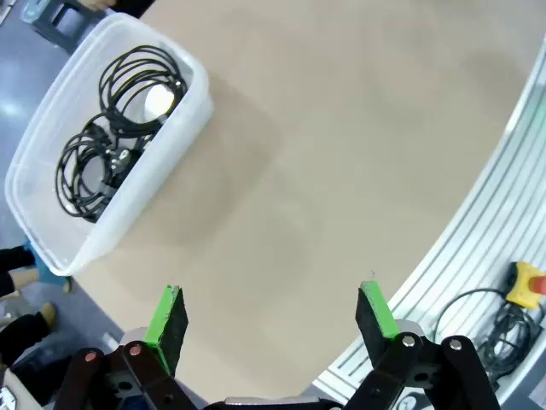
The distance between the camera and the point at (223, 350) comes out to 16.9 inches.
The picture puts the point at (287, 120) at a depth of 16.2 inches.
Of the point at (495, 241) and the point at (206, 108), the camera is closer to the point at (206, 108).
